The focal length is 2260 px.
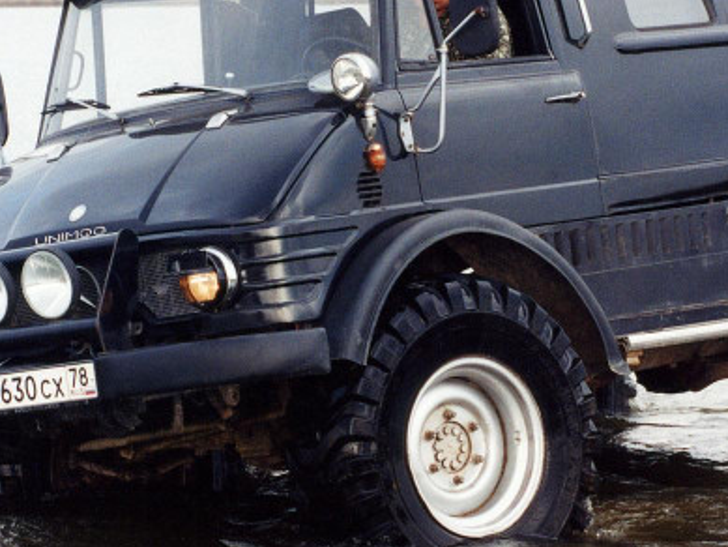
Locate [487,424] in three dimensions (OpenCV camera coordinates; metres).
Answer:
(0.45, 0.55, 8.25)

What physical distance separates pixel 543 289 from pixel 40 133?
2.23 meters

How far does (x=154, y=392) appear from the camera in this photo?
7.57 meters

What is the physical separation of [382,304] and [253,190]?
1.93 feet

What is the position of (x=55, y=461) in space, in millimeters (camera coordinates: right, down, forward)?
(-1238, 754, 9113)

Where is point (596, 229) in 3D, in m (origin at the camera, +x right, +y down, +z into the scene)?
(0.91, -0.17, 8.85)

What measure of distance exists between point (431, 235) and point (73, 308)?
4.15 ft

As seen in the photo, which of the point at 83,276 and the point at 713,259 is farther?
the point at 713,259

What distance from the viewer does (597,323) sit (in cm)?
849

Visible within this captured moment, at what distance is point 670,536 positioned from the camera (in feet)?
28.6

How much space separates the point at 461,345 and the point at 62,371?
1.41 m

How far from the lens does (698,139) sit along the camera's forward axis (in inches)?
367

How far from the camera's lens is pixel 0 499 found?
9269 mm

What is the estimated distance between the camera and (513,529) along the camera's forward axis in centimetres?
819

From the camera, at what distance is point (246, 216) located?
767 cm

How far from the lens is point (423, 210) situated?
821cm

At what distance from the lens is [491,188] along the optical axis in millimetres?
8457

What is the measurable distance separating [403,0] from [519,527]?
6.53 ft

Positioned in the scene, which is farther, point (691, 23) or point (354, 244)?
point (691, 23)

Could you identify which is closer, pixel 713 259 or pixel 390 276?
pixel 390 276

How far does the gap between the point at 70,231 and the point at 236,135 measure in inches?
26.7
